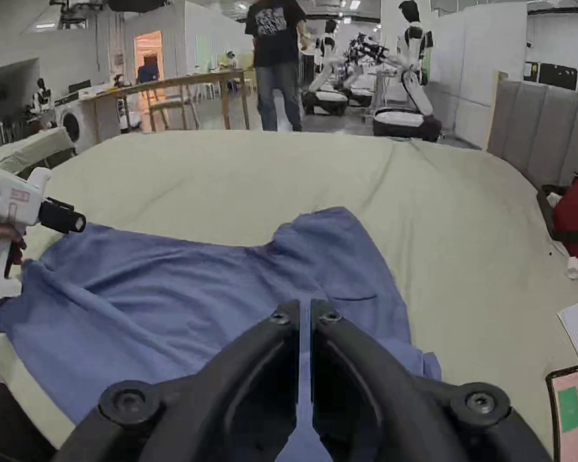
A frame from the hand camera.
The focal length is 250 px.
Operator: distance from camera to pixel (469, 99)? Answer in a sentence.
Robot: Along the camera's viewing axis, pixel (469, 99) is 7 feet out.
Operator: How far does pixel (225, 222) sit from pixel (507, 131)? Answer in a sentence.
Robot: As the crow flies, pixel (507, 131) to pixel (225, 222) is 3 feet.
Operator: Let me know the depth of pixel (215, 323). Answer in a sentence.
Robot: The distance between the lens and pixel (215, 323) is 1 foot.
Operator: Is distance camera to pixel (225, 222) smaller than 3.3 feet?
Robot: yes
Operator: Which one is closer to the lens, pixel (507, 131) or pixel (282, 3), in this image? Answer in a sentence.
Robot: Weighing pixel (507, 131) against pixel (282, 3) for camera distance, the nearer is pixel (507, 131).
